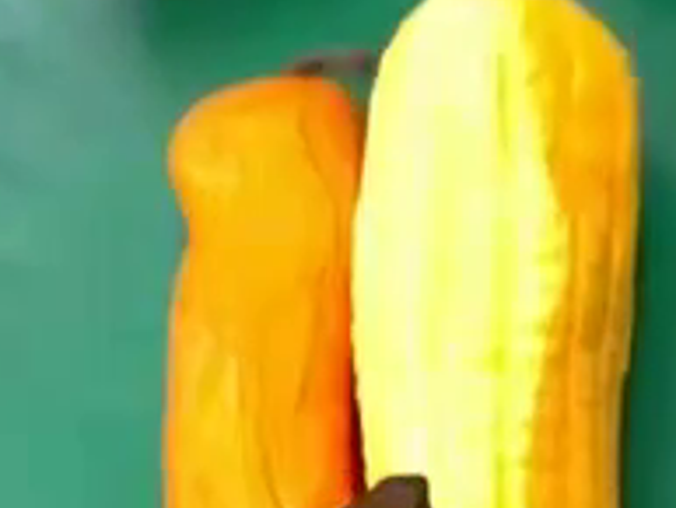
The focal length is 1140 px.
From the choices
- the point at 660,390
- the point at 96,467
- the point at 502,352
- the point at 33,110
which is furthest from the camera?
the point at 33,110

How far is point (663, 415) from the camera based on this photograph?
16.3 cm

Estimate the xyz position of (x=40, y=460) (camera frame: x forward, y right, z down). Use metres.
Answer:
(0.217, -0.052, 0.037)

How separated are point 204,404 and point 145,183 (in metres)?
0.081

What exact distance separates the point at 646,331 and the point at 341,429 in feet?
0.162

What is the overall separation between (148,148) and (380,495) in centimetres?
15.0

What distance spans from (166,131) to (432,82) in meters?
0.091

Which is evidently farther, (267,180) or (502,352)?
(267,180)

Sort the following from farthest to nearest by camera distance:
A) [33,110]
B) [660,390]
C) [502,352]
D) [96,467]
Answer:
[33,110] > [96,467] > [660,390] > [502,352]

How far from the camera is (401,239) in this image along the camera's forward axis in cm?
15.6

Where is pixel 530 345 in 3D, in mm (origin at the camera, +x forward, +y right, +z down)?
(144, 25, 12)

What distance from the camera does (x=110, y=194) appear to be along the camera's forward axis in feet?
0.784

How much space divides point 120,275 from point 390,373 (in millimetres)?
91

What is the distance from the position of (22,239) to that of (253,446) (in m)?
0.104

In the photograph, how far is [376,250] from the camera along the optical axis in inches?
6.24

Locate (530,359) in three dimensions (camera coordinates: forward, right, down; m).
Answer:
(0.143, 0.025, 0.013)

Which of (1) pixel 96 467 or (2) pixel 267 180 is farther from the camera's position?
(1) pixel 96 467

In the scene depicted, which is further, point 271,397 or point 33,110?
point 33,110

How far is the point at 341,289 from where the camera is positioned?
6.56 inches

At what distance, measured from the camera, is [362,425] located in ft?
0.513

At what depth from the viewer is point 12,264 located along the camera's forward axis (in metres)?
0.243

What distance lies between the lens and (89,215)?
0.239 metres

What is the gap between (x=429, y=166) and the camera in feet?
0.516
